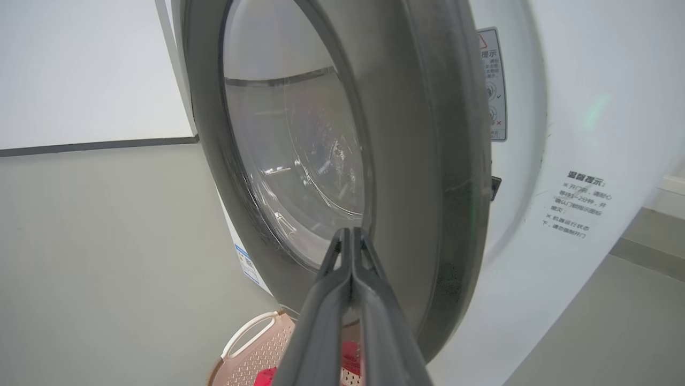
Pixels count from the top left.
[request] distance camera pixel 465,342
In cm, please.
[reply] The depth is 34.7 centimeters.
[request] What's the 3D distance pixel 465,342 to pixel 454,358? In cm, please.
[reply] Somewhere around 4.1 centimeters.
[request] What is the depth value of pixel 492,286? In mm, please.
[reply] 284 millimeters from the camera.
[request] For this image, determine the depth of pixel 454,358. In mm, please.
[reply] 370 millimeters or so.
